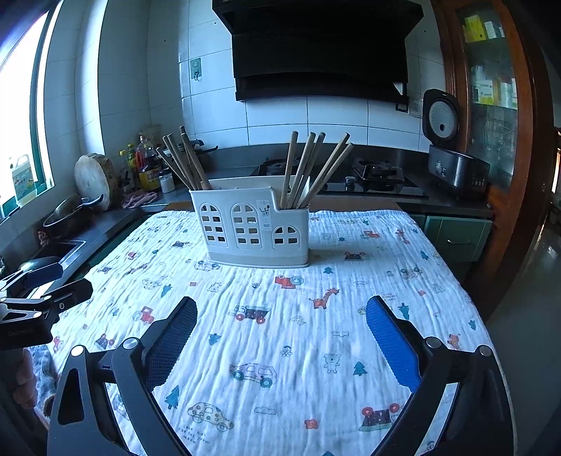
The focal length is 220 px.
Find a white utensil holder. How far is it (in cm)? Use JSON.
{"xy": [244, 230], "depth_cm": 34.8}
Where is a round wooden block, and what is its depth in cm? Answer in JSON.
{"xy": [98, 176], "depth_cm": 67.1}
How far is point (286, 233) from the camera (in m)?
0.34
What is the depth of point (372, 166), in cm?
90.5
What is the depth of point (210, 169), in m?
1.20
